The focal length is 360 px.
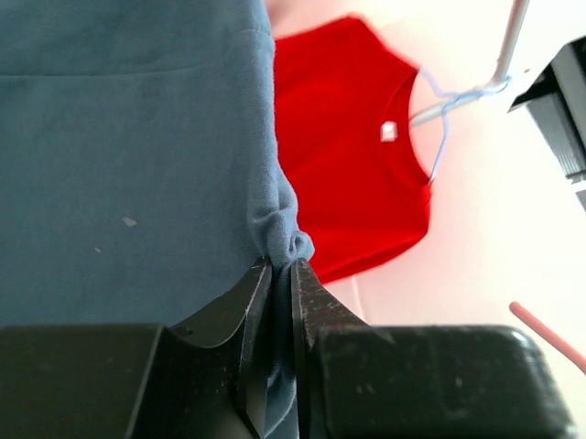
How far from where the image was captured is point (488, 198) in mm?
694

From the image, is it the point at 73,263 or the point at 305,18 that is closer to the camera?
the point at 73,263

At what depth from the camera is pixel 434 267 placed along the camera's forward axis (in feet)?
2.38

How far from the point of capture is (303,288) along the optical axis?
0.344ft

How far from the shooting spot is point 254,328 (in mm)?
79

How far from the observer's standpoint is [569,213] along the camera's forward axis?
654mm

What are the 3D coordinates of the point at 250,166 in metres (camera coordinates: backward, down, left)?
(-0.156, -0.025, 0.020)

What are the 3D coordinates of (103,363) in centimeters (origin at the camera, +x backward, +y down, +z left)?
(-3.2, 1.3, 1.7)

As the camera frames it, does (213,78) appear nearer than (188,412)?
No

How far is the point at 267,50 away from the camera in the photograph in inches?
6.91

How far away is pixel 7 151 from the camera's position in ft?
0.65

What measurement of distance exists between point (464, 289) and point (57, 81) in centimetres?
72.2

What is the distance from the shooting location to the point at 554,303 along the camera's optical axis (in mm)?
659

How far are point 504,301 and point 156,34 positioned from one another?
0.73m

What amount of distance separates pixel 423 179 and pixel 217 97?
46.1 centimetres

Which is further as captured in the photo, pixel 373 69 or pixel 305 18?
pixel 305 18

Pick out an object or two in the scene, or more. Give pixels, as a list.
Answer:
- pale hanger (442, 112)

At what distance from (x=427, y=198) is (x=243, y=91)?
18.13 inches
